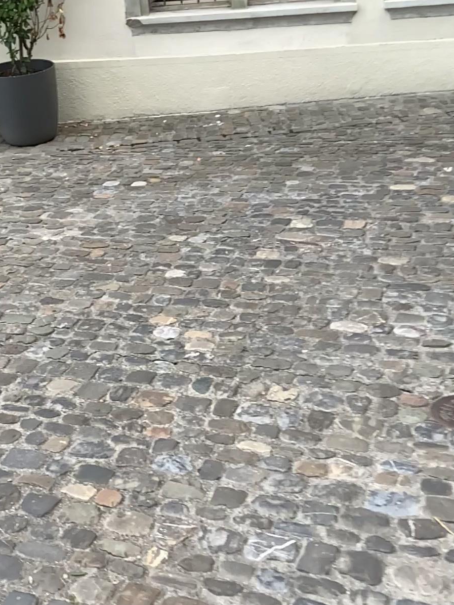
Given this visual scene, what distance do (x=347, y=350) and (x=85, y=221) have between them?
6.51 ft

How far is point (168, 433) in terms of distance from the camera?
2.52 m

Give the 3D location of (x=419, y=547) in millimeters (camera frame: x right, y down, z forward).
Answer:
(466, 596, 2012)

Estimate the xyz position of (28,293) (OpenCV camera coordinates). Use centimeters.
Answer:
(-88, -4, 355)

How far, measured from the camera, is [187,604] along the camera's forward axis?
1.90 meters

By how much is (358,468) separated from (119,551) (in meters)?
0.70

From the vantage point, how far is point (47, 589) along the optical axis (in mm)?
1966

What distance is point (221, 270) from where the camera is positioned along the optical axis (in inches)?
141

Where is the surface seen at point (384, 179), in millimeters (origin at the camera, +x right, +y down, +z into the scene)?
(881, -688, 4566)

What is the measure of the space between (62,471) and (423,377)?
1.20 m

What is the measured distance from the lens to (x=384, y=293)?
10.7ft

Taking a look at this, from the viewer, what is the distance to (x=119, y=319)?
3243 mm

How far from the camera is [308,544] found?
2048 mm

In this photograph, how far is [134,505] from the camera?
223 centimetres

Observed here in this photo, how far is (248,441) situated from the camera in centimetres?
245

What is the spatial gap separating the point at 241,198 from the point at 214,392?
1949 millimetres
